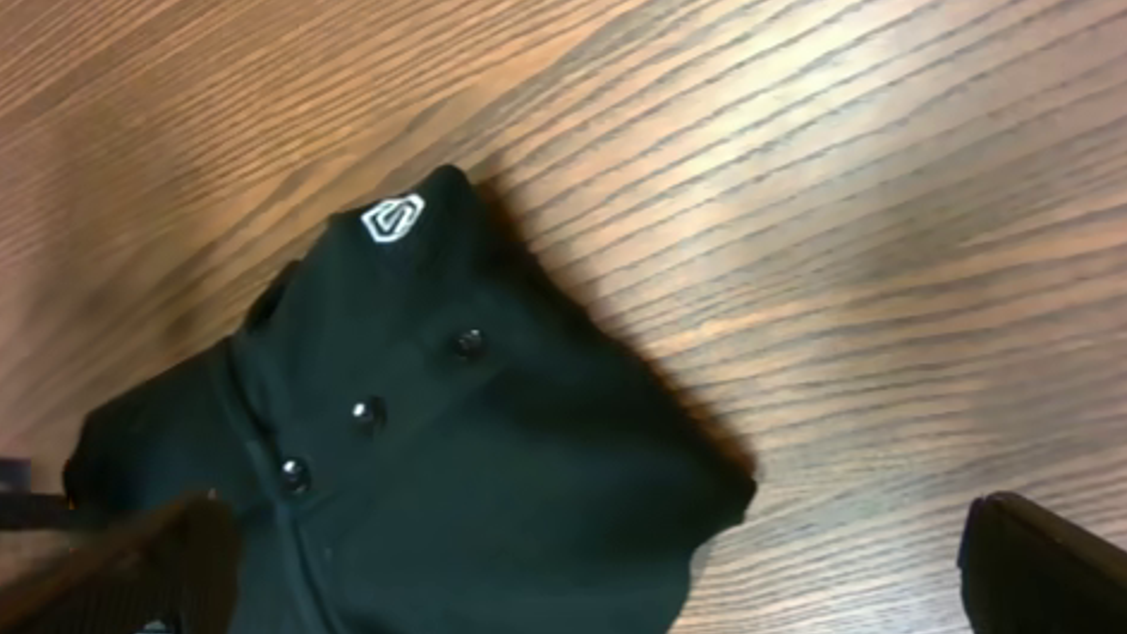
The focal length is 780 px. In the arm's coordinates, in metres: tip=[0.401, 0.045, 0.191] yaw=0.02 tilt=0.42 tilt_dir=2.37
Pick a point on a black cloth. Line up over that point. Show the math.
Black cloth: at (474, 482)
Going straight down, the gripper lands at: (764, 274)
Offset right in the image ≈ -0.088 m
Offset up in the image ≈ -0.069 m
Image right, in the arm's axes = (cos(yaw), sin(yaw)) = (cos(0.02), sin(0.02)) = (1.000, 0.020)
Image up, in the arm's axes = (-sin(yaw), cos(yaw)) = (-0.020, 1.000)
Move = offset right × image right + offset up × image up = -0.088 × (1.000, 0.020) + (-0.069) × (-0.020, 1.000) = (-0.087, -0.071) m
New position = tip + move = (0.401, 0.045) + (-0.087, -0.071) = (0.314, -0.026) m
Length of the move = √((-0.087)² + (-0.071)²) = 0.112 m
Already lined up (within 0.02 m)? 0.112 ≥ 0.02, so no
